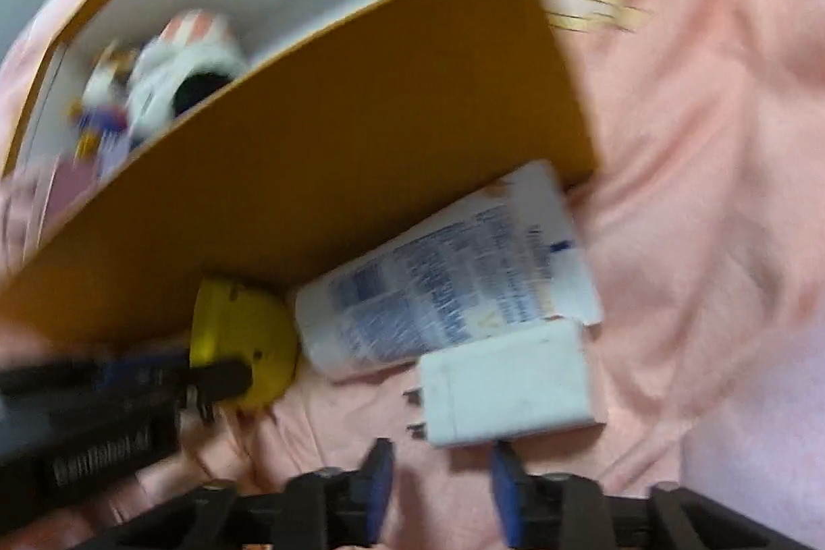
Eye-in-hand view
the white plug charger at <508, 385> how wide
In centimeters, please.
3.2 centimeters
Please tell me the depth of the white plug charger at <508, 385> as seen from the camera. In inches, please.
6.1 inches
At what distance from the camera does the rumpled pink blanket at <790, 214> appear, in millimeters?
115 millimeters
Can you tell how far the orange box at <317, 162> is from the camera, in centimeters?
14.6 centimeters
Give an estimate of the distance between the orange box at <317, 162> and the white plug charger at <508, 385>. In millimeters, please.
90 millimeters
